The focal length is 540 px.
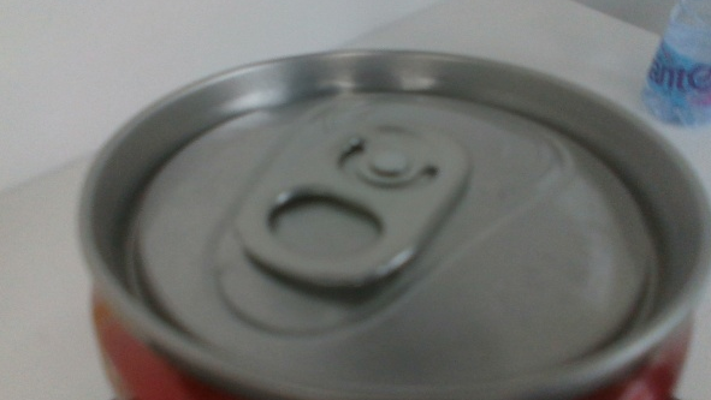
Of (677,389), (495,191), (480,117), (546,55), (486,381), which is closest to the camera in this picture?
(486,381)

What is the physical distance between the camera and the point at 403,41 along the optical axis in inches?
22.36

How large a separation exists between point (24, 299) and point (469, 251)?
1.000 ft

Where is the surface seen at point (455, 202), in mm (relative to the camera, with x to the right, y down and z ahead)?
(32, 1, 172)

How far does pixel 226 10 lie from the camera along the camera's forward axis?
0.44 m

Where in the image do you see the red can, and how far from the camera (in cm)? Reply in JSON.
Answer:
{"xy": [391, 237], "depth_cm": 16.0}

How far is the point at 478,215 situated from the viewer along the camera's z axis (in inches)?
6.64

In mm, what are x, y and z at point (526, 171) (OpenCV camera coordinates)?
(57, -10, 182)

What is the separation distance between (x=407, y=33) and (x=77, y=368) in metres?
0.44

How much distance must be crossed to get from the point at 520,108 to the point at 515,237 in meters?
0.07

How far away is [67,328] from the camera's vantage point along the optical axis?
326mm

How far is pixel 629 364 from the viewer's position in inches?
5.70

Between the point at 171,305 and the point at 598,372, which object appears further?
the point at 171,305

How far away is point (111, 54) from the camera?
1.305 ft

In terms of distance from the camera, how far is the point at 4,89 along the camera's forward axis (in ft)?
1.19

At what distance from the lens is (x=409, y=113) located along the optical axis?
198mm

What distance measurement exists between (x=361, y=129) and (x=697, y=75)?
329 millimetres

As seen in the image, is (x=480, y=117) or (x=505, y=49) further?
(x=505, y=49)
